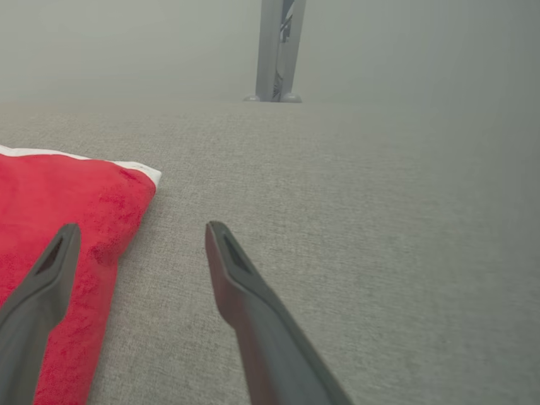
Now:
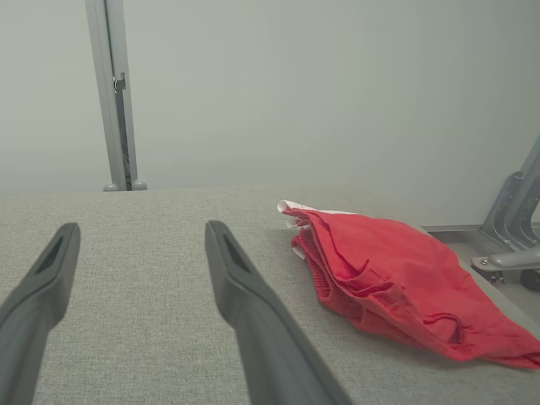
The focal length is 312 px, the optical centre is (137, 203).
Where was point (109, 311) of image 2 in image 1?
[331, 302]
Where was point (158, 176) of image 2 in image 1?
[320, 89]
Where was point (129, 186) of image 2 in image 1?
[276, 98]
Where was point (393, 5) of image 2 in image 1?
out of view
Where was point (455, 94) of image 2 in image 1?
out of view
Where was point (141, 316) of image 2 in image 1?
[396, 325]
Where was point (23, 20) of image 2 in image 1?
out of view
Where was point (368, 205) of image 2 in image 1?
out of view
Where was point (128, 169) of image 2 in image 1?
[279, 76]
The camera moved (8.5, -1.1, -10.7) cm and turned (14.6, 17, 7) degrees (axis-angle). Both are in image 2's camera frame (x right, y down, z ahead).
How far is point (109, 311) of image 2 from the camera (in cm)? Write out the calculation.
Same point in image 1: (331, 302)
Lens distortion: small
Corrected for the turn = (331, 302) rotated by (-14.6, -17, -7) degrees = (247, 359)
Parallax in x = 247 - 109 = 138 px
Pixels from centre = 247 - 137 = 110 px
Depth = (focal length * move right - pixels from centre * move ahead) / parallax = (312 * 8.5 - 110 * (-10.7)) / 138 = (2652 - (-1177)) / 138 = 3829 / 138 = 27.7 cm
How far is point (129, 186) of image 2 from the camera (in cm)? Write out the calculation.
Same point in image 1: (276, 98)
Lens distortion: small
Corrected for the turn = (276, 98) rotated by (-14.6, -17, -7) degrees = (164, 177)
Parallax in x = 164 - 129 = 35 px
Pixels from centre = 164 - 137 = 27 px
Depth = (focal length * move right - pixels from centre * move ahead) / parallax = (312 * 8.5 - 27 * (-10.7)) / 35 = (2652 - (-288.9)) / 35 = 2940.9 / 35 = 84.0 cm
